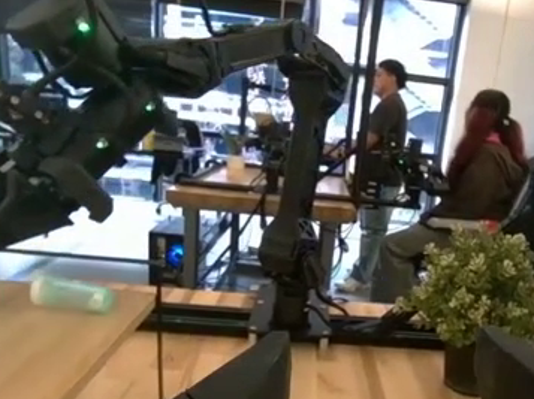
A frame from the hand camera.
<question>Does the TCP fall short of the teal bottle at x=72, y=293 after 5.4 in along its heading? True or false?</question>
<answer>True.</answer>
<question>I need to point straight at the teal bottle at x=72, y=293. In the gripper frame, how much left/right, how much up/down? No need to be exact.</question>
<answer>Left by 25 cm; down by 12 cm.</answer>
